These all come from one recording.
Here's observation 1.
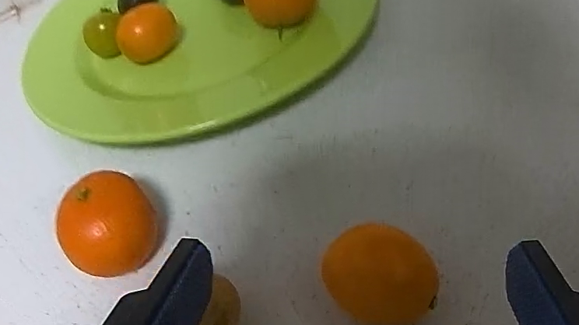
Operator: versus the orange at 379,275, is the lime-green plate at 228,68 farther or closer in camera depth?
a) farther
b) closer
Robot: a) farther
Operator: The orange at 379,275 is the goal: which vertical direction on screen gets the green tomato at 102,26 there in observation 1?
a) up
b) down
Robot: b) down
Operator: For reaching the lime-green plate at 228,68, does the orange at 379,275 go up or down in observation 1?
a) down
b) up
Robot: b) up
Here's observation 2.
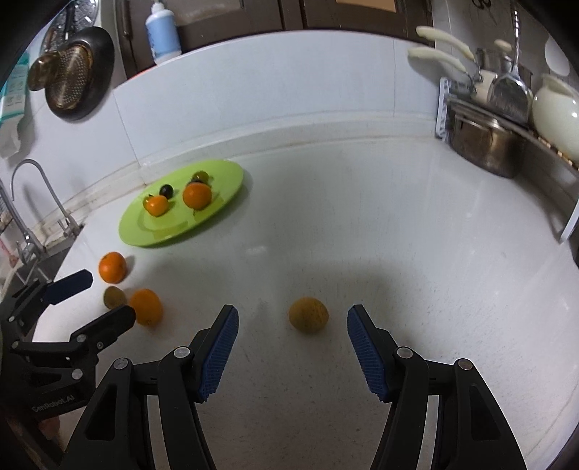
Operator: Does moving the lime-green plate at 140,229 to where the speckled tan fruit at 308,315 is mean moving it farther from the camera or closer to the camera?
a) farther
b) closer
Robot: b) closer
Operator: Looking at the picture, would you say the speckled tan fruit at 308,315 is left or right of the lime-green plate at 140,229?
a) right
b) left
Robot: a) right
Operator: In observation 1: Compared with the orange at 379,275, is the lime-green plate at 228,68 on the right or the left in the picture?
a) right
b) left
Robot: b) left
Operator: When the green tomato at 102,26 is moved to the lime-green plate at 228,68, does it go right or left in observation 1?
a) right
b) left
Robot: a) right
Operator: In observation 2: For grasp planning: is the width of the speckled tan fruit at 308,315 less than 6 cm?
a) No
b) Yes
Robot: b) Yes
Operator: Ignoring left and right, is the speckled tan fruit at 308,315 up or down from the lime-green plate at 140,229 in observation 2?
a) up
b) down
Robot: b) down
